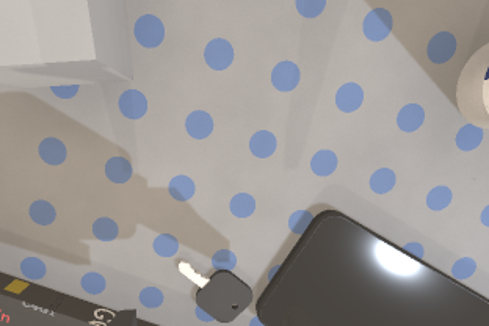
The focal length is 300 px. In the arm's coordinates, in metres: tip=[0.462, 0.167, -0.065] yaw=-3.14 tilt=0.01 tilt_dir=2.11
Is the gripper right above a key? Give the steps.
Key: pixel (220, 292)
Where the gripper would land: (209, 282)
Offset right in the image ≈ 0.006 m
Offset up in the image ≈ -0.006 m
Image right, in the arm's axes = (cos(yaw), sin(yaw)) = (cos(-3.14), sin(-3.14)) = (-1.000, -0.002)
Image up, in the arm's axes = (-sin(yaw), cos(yaw)) = (0.002, -1.000)
Move = offset right · image right + offset up · image up = 0.006 · (-1.000, -0.002) + (-0.006) · (0.002, -1.000) = (-0.006, 0.006) m
Target = tip + move = (0.462, 0.167) + (-0.006, 0.006) = (0.456, 0.173) m
Length of the move = √((-0.006)² + 0.006²) = 0.008 m
Lined up (within 0.02 m)? 0.008 < 0.02, so yes
